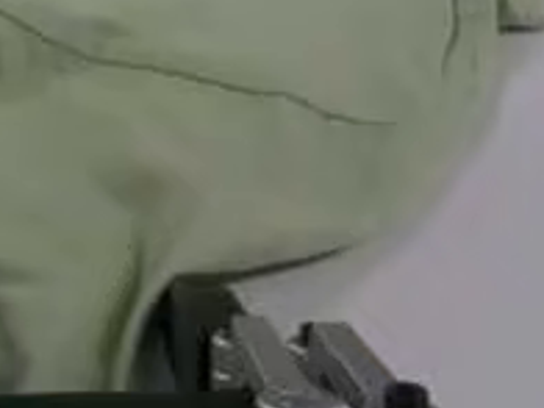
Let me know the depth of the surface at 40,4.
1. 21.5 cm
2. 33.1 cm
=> 2
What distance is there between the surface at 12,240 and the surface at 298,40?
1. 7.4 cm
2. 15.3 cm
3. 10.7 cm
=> 2
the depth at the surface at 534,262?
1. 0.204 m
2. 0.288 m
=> 2
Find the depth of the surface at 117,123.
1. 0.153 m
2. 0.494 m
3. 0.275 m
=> 3
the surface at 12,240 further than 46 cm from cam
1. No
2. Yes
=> 1
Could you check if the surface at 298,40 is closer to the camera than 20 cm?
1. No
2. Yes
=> 1
